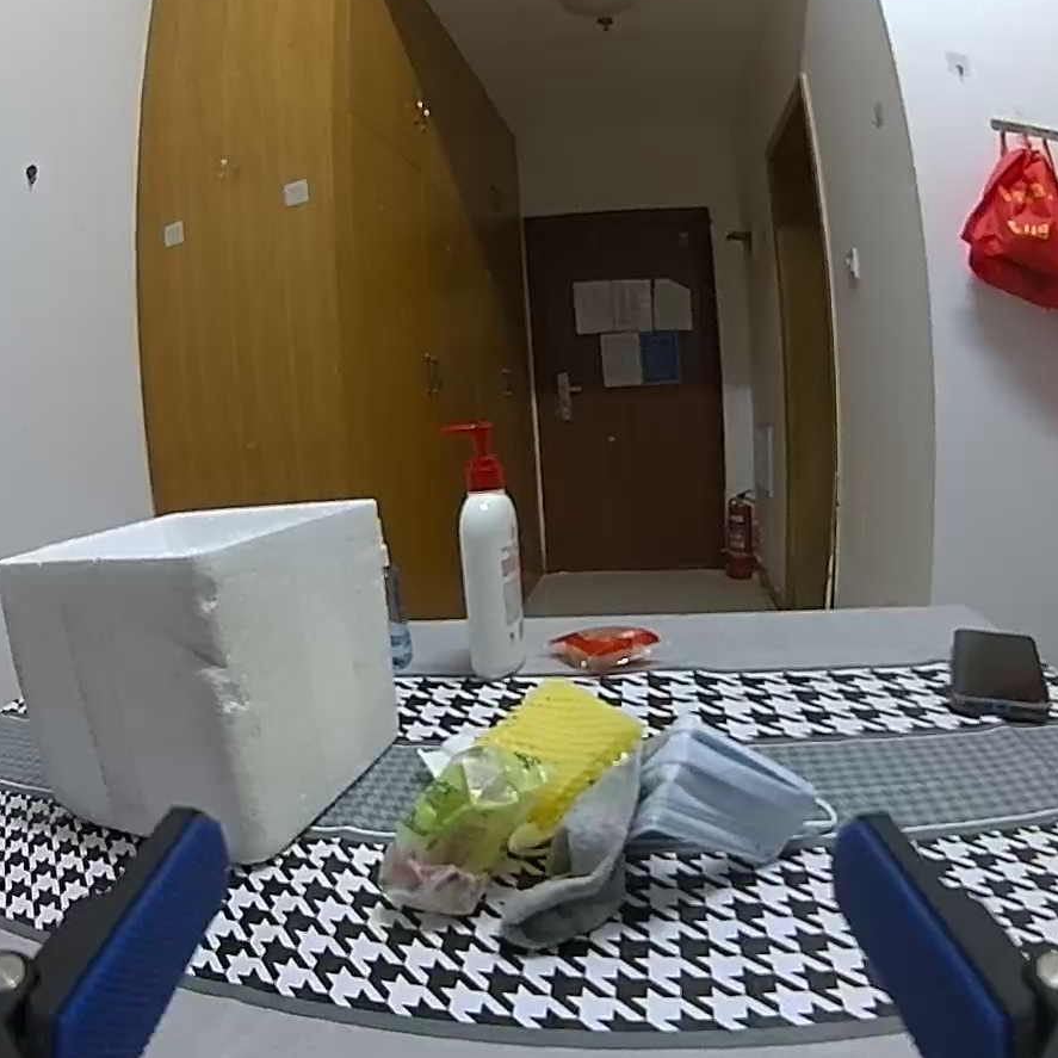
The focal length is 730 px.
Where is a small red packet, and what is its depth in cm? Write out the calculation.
Location: (595, 650)
Edges: (554, 655), (658, 642)
Size in the image = sqrt((658 - 554)**2 + (655 - 642)**2) = 105 px
Actual size ~ 8.7 cm
Distance = focal length * actual size / size in the image = 730 * 8.7 / 105 = 60.5 cm
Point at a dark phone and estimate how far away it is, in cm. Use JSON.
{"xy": [992, 667], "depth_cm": 47.9}
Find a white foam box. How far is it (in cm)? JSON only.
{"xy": [204, 661], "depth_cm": 31.0}
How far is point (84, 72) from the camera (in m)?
1.20
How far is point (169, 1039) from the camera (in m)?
0.22
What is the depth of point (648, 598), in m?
3.57
